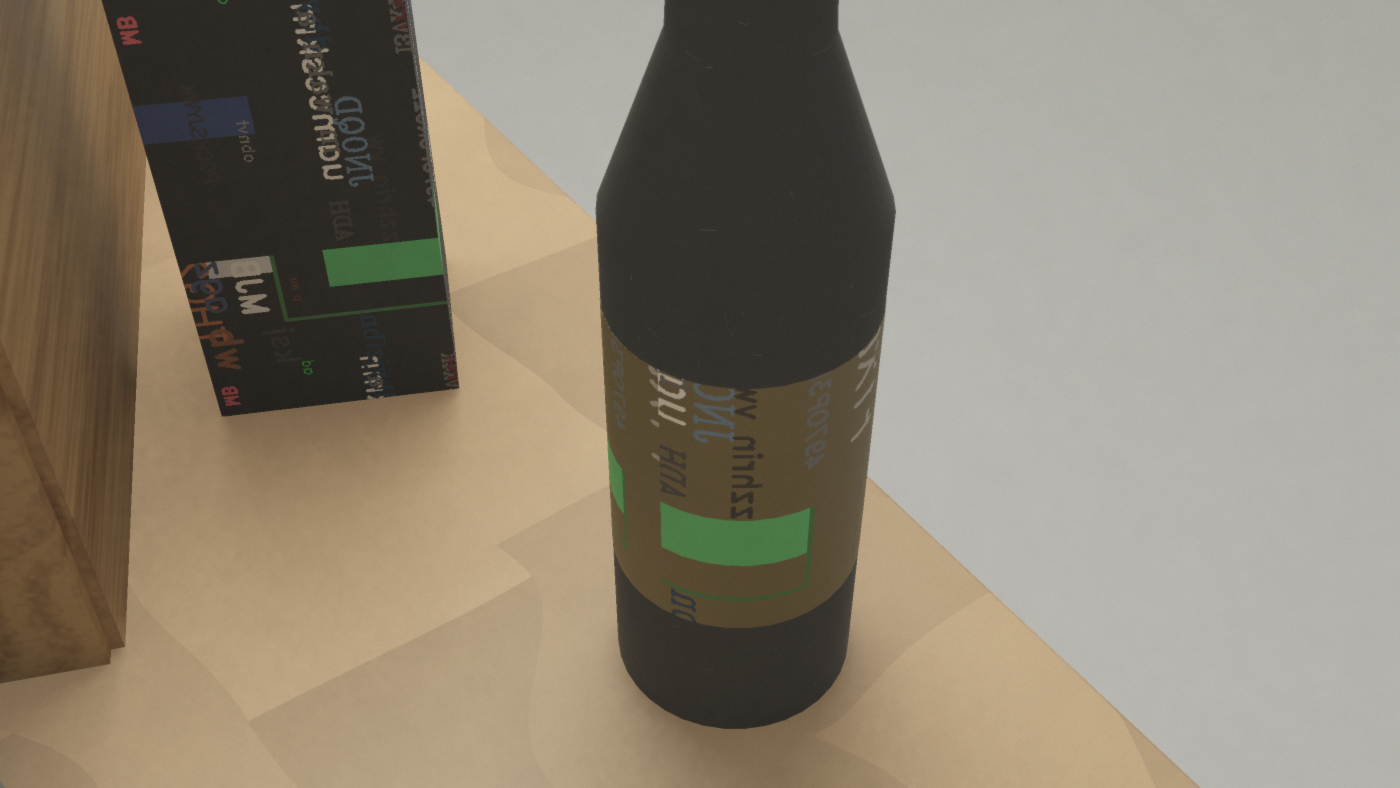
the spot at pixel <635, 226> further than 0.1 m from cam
yes

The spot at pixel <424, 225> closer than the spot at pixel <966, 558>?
yes

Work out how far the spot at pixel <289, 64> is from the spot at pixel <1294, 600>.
1.088 m

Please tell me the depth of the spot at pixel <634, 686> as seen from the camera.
0.393 m

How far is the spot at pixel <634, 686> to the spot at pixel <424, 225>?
0.139 m

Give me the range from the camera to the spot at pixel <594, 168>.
1.708 m

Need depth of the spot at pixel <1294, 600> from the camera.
1.269 m

